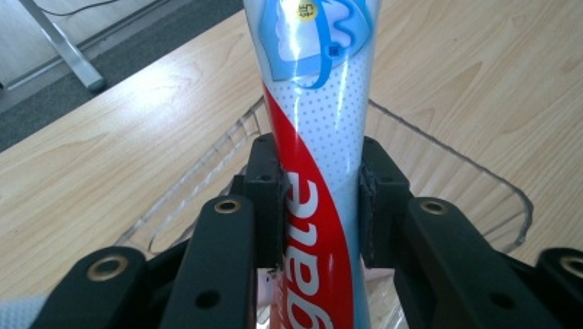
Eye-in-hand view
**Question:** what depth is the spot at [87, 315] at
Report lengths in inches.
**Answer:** 2.0 inches.

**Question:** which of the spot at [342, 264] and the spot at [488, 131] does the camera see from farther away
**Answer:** The spot at [488, 131].

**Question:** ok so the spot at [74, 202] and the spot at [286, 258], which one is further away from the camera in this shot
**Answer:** The spot at [74, 202].

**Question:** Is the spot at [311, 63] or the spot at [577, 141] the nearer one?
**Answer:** The spot at [311, 63].

